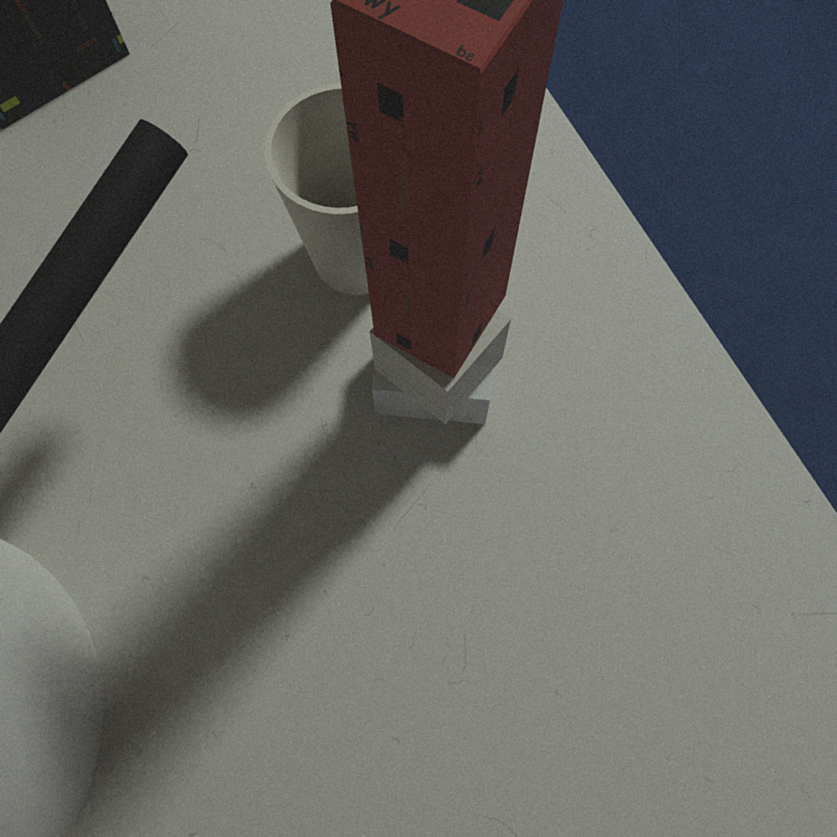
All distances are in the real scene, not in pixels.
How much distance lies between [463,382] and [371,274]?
0.079 metres

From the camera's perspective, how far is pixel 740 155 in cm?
66.6

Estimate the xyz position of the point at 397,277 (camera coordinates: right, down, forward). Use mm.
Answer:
(-8, -50, 309)

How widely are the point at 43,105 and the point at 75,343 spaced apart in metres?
0.156

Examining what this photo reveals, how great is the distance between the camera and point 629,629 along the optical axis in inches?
16.16

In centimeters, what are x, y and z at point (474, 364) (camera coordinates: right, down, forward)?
(2.4, -2.3, 37.4)

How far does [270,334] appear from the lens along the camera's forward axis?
0.461 m

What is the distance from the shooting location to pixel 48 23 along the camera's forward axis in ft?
1.538

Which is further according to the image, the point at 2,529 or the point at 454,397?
the point at 2,529

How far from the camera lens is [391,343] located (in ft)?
1.217

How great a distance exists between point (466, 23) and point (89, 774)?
1.153ft

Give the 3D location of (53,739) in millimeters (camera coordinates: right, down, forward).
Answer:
(-144, 127, 342)

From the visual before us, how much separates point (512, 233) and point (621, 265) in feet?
0.563

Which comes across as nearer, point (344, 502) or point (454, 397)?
point (454, 397)

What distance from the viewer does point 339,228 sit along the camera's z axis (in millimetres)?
387

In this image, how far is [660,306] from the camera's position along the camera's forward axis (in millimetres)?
465

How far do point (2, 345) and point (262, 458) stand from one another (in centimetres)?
14.7

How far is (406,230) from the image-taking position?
274 millimetres

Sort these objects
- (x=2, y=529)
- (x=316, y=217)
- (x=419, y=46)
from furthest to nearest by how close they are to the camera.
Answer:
(x=2, y=529), (x=316, y=217), (x=419, y=46)

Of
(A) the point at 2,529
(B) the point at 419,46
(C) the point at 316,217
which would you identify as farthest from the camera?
(A) the point at 2,529

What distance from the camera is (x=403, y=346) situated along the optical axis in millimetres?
366

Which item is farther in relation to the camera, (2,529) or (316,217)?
(2,529)

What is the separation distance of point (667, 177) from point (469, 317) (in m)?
0.524
